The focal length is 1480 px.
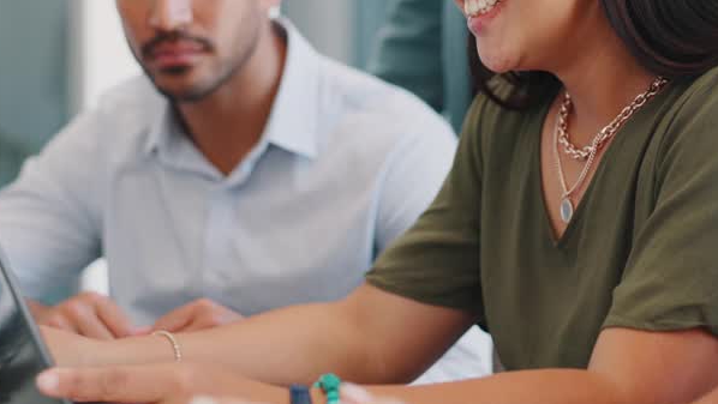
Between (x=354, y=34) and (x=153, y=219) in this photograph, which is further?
(x=354, y=34)

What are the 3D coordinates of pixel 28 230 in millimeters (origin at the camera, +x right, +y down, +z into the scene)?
(-547, 47, 2469)

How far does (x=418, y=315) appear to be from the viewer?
165cm

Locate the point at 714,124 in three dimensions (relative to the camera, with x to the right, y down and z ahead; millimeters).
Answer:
(310, -68, 1286)

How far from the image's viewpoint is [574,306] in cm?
142

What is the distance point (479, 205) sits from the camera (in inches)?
65.0

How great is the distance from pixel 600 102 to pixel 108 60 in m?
2.59

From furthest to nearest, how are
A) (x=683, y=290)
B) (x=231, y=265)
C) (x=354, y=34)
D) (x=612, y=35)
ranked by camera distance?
1. (x=354, y=34)
2. (x=231, y=265)
3. (x=612, y=35)
4. (x=683, y=290)

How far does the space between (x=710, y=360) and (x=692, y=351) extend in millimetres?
17

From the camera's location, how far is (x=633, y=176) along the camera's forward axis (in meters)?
1.39

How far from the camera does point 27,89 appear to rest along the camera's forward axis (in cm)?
403

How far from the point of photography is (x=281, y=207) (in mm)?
2317

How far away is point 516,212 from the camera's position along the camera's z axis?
154 centimetres

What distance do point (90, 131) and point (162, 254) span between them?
29 cm

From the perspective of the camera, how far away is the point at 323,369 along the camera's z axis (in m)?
1.62

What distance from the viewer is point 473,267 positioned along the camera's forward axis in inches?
64.8

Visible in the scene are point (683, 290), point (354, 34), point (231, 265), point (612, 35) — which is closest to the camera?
point (683, 290)

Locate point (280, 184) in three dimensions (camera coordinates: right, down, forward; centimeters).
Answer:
(-12, -3, 232)

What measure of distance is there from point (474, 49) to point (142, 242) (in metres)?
0.88

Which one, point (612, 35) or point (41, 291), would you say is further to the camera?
point (41, 291)

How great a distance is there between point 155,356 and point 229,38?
0.83 meters

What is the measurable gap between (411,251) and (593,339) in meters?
0.32

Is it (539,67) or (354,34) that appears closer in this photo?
(539,67)
